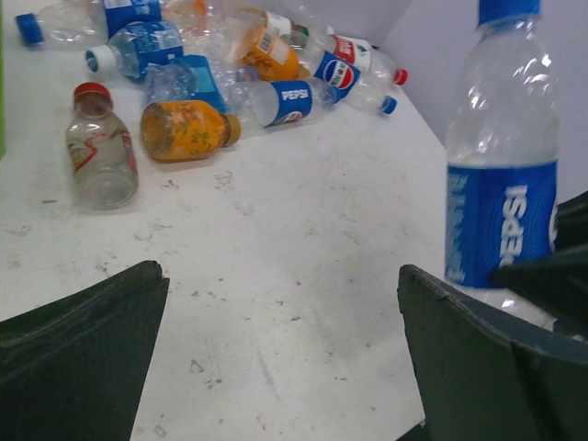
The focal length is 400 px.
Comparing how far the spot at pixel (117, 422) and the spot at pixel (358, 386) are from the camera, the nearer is the spot at pixel (117, 422).
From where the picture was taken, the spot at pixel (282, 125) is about 611 mm away.
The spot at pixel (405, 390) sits 453 mm from the camera.
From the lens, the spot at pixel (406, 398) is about 448 mm away.
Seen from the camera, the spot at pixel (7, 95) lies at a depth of 425 mm.
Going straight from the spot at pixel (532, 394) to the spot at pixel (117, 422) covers 103 mm.
